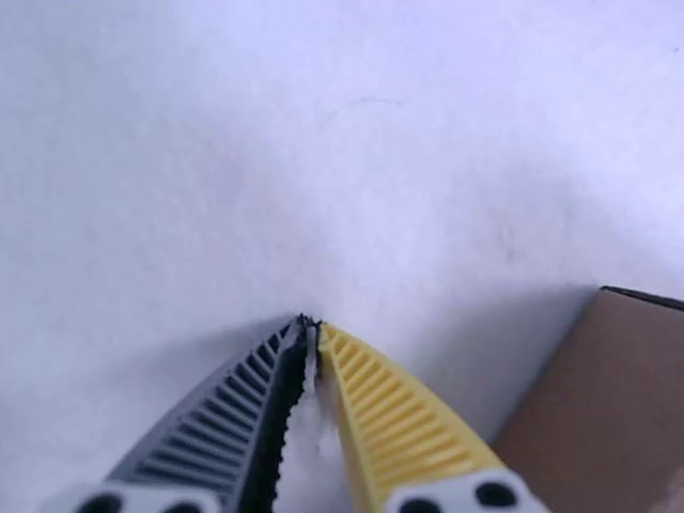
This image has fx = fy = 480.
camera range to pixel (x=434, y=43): 5.4 inches.
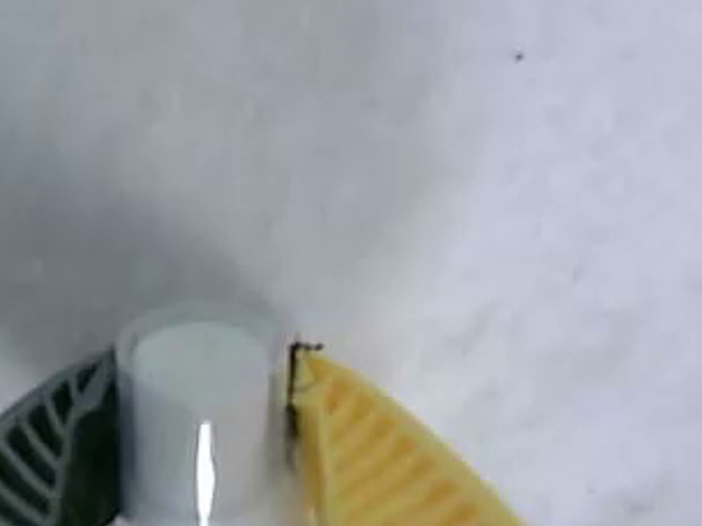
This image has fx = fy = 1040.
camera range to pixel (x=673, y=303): 5.4 inches.
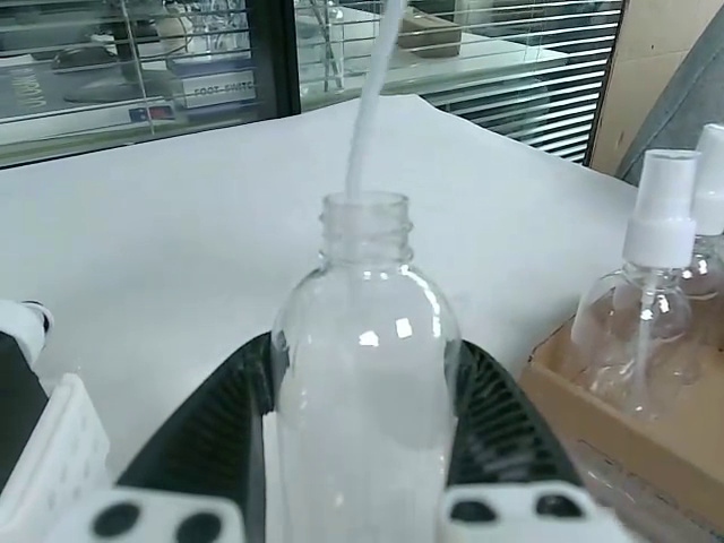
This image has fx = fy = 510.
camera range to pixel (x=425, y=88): 39.6 inches.
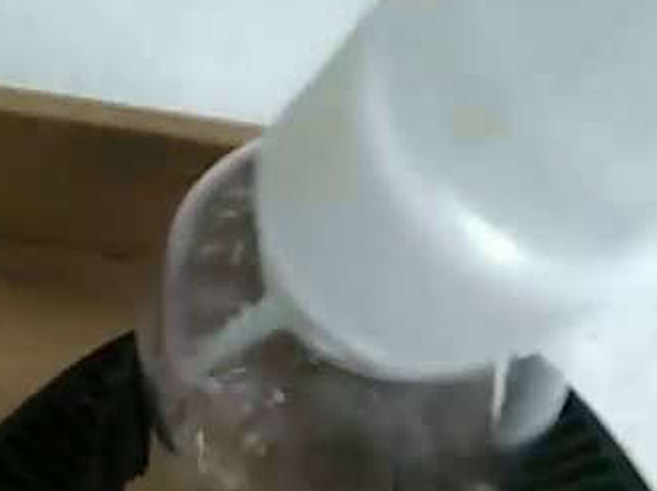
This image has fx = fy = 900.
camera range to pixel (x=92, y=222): 5.9 inches.
